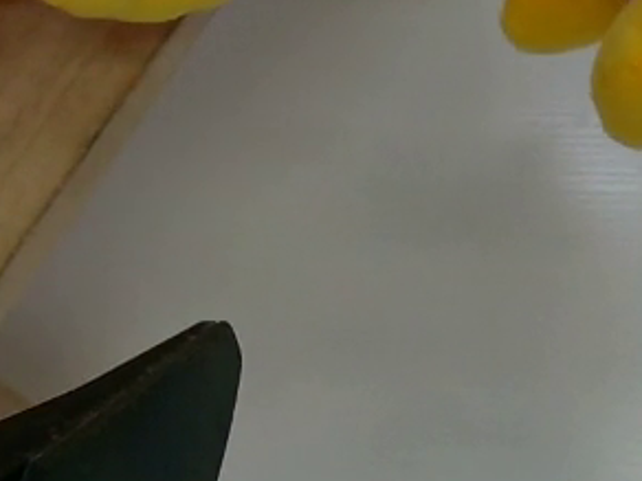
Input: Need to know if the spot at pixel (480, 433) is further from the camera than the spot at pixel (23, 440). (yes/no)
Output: yes
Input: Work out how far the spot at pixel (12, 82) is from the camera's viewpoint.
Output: 12.0 inches
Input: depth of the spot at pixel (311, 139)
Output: 19.9 inches
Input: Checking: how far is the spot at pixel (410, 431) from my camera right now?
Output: 17.9 inches
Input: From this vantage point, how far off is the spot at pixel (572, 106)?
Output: 18.6 inches
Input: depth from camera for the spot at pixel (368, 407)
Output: 18.3 inches
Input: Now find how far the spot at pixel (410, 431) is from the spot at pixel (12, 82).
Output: 10.3 inches
